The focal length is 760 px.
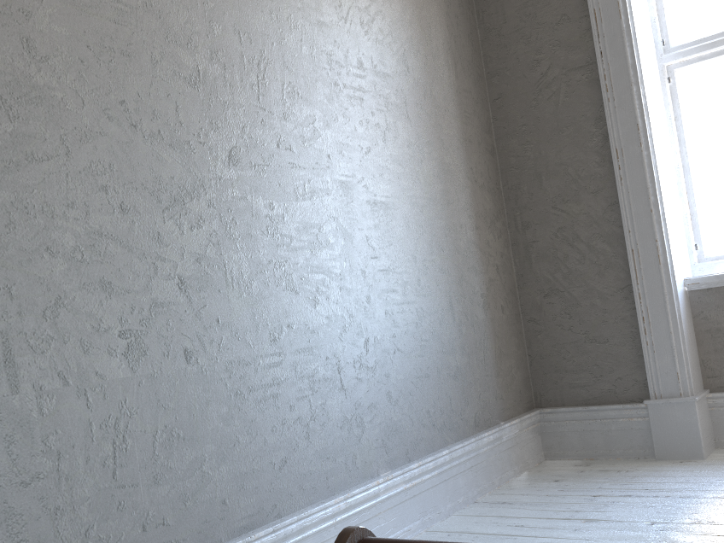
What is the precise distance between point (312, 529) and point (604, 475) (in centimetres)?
172

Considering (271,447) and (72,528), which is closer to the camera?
(72,528)

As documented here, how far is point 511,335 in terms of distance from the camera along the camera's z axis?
418 cm

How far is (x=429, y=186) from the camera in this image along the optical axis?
12.1 feet

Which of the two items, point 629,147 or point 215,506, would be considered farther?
point 629,147

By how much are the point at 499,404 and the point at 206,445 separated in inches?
79.5

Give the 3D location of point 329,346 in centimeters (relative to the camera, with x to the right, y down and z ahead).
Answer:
(-12, 29, 288)

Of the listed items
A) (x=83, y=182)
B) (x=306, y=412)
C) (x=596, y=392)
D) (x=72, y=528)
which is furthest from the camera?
(x=596, y=392)

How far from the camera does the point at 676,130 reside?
13.7ft

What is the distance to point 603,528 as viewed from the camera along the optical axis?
9.33ft

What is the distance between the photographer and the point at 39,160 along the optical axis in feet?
6.64

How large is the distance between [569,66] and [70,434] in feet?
10.7

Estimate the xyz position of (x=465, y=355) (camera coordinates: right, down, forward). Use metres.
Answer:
(0.51, 0.42, 3.72)

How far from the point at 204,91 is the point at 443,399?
1.77 m

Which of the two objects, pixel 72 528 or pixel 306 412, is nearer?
pixel 72 528

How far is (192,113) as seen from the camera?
2.50m

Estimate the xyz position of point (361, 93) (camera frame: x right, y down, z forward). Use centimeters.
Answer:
(0, -78, 333)

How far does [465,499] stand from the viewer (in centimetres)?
347

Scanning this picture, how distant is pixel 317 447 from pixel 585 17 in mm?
2760

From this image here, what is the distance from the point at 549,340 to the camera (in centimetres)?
422

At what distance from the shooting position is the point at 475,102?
4.25 m

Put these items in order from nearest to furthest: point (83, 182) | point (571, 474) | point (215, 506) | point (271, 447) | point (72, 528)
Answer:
1. point (72, 528)
2. point (83, 182)
3. point (215, 506)
4. point (271, 447)
5. point (571, 474)

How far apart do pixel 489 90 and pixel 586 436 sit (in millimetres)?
2034
